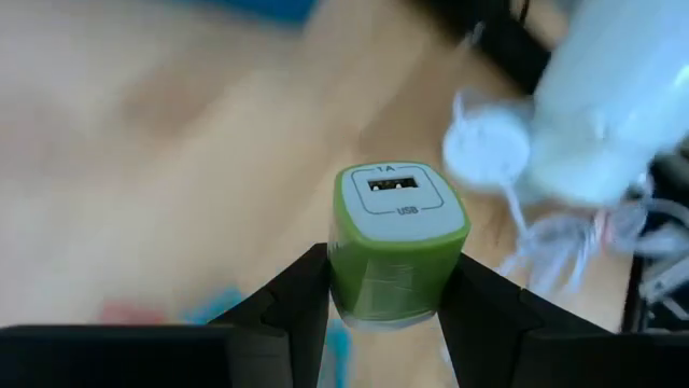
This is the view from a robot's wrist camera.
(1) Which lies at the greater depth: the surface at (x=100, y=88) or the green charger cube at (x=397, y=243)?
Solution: The surface at (x=100, y=88), it's more distant.
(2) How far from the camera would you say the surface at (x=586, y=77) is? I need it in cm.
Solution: Approximately 24.6 cm.
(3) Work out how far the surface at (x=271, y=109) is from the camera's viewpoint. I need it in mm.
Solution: It's roughly 274 mm from the lens.
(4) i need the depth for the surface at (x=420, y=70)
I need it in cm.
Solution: The depth is 35.0 cm.
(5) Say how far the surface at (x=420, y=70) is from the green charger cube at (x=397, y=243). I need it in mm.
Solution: That's roughly 317 mm.
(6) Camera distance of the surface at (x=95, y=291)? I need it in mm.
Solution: Roughly 198 mm.
